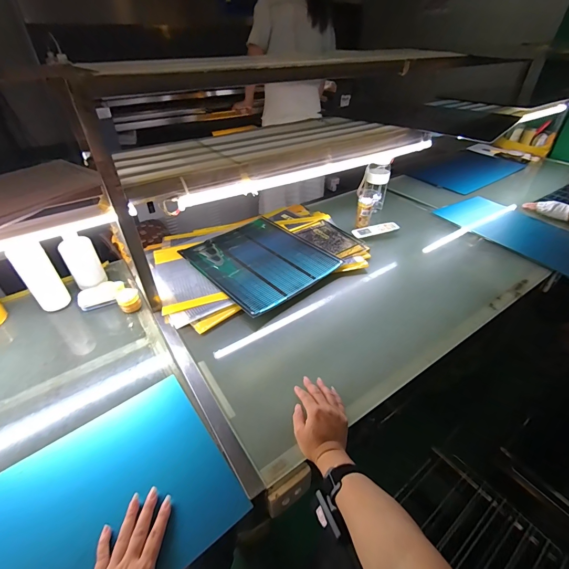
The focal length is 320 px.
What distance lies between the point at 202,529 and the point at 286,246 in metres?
0.754

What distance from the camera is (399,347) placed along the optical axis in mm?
746

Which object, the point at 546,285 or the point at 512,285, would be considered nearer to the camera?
the point at 512,285

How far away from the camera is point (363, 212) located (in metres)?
1.083

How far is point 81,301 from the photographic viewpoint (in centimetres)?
78.9

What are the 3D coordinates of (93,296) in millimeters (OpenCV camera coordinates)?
(-486, 31, 801)

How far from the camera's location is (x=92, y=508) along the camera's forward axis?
483 millimetres

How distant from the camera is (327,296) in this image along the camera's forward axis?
4.057ft

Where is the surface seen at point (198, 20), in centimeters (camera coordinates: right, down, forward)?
(-58.2, -179.4, 214.0)

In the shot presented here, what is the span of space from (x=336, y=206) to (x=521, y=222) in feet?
2.430

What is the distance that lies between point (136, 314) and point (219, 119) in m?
1.698

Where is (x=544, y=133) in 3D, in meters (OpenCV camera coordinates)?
(1.340, -0.778, 1.625)

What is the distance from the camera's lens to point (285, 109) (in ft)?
6.081

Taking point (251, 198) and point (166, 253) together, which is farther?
point (251, 198)

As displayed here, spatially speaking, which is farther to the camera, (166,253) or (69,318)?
(166,253)

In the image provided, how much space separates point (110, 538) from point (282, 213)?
39.96 inches

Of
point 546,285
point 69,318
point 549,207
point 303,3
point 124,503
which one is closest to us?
point 124,503

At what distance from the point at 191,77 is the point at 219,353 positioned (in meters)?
0.748

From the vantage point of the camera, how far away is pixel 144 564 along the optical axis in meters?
0.409

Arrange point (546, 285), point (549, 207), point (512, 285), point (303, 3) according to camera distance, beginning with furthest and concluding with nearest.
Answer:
point (303, 3) → point (549, 207) → point (546, 285) → point (512, 285)

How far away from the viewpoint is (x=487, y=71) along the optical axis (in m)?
1.762

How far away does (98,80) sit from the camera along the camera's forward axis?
1.709ft

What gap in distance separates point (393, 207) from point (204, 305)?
1108mm
